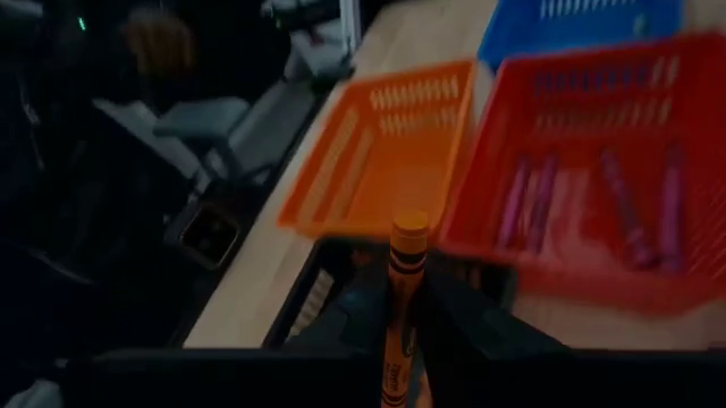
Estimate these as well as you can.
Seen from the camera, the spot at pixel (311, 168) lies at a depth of 27 centimeters.
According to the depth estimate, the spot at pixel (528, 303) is 20 centimeters from the camera.
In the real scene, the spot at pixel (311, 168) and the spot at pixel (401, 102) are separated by 10 centimeters, point to point.
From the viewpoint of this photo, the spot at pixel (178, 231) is 29 centimeters away.
